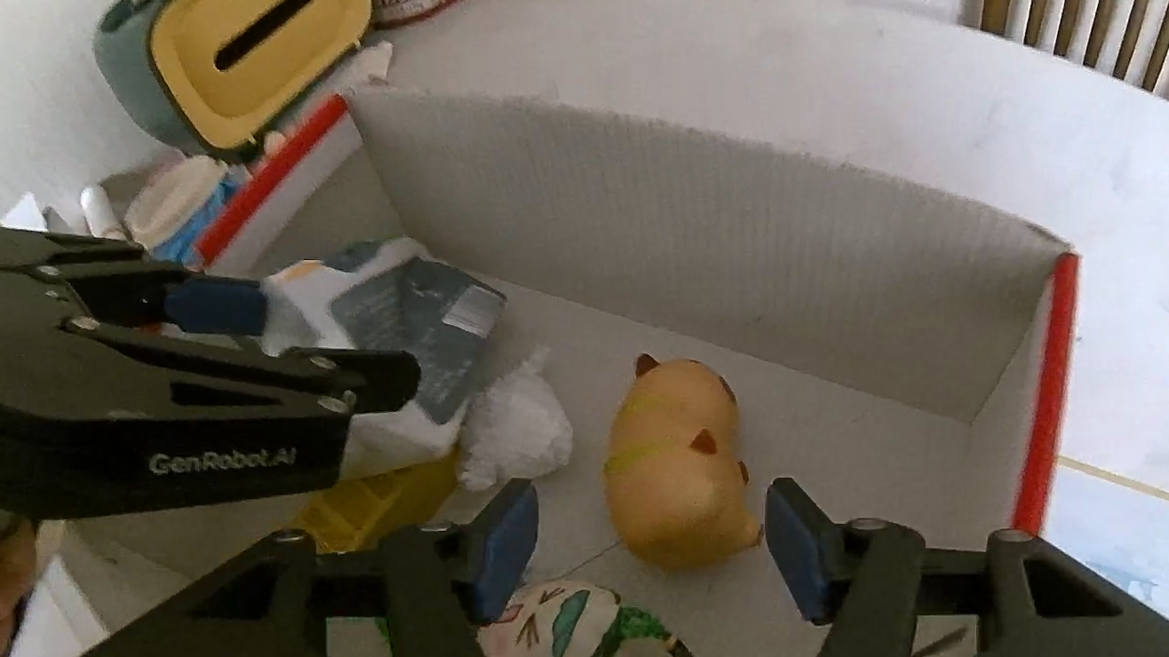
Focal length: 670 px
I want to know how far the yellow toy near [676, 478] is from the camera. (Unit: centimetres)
19.7 centimetres
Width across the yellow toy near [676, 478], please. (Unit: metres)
0.042 metres
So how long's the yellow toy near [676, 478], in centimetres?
7.3 centimetres
